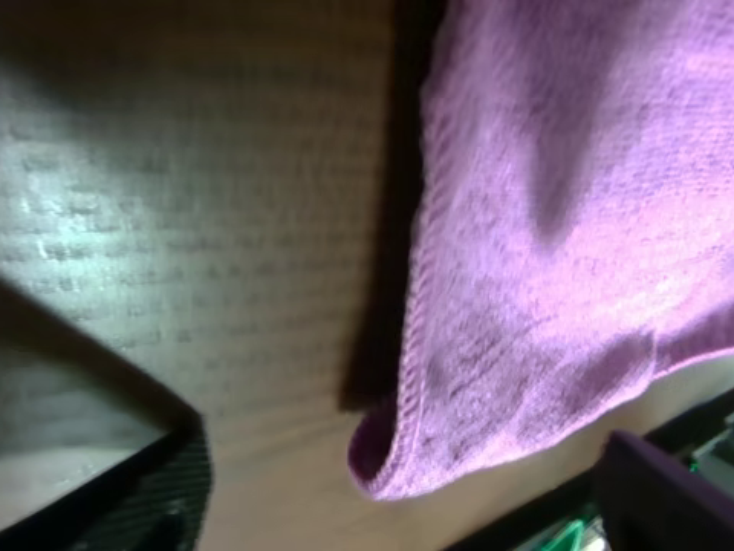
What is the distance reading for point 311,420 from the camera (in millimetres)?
120

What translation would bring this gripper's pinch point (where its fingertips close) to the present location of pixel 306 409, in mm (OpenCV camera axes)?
(-19, -3, 20)

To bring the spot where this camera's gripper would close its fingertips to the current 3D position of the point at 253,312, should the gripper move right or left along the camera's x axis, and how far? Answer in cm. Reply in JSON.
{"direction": "left", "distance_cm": 2.4}

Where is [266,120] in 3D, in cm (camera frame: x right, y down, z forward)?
(-1.2, -1.9, 6.2)

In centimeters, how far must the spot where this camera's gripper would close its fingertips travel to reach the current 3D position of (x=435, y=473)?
2.9

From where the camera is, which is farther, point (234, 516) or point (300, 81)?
point (234, 516)

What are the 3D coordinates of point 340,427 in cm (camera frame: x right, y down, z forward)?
(-0.7, 4.0, 13.0)

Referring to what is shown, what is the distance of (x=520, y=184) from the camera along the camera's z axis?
3.45 inches

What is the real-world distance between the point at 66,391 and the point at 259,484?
66mm

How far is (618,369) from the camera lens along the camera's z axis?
158mm

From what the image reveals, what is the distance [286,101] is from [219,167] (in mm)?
12

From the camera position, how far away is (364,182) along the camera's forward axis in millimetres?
77

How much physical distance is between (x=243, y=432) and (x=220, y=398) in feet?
0.053

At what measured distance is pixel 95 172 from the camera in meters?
0.057

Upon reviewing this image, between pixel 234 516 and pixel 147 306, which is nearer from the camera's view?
pixel 147 306

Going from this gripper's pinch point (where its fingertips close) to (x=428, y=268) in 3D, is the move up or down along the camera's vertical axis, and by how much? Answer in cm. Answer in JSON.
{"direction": "up", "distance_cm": 3.5}

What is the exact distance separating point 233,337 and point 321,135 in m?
0.039

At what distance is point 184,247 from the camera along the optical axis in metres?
0.069

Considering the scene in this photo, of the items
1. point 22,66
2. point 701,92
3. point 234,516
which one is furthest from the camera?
point 234,516

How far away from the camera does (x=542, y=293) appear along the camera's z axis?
0.114m

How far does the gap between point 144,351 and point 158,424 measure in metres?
0.021

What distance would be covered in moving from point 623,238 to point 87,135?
111 mm

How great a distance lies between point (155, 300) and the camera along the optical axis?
0.073 m

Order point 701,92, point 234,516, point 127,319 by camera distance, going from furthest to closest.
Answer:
1. point 234,516
2. point 701,92
3. point 127,319

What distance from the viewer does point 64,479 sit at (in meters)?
0.091

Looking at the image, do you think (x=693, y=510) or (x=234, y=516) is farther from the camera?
(x=234, y=516)

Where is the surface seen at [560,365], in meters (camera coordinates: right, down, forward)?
(0.056, 0.026, 0.139)
